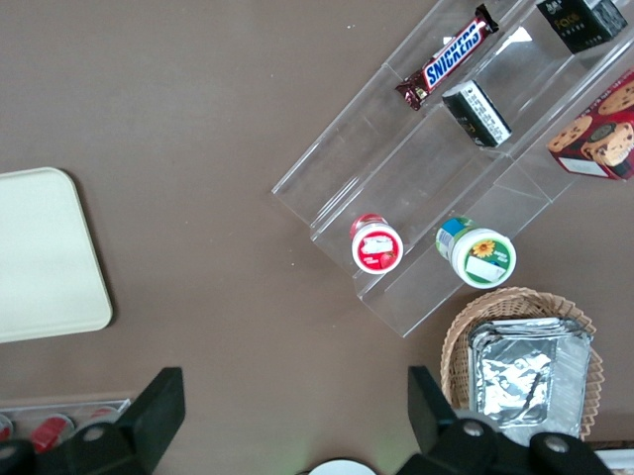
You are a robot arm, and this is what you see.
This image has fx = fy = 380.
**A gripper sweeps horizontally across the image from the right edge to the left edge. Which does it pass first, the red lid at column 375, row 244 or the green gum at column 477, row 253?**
the green gum

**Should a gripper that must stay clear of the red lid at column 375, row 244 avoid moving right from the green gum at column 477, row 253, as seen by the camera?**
no

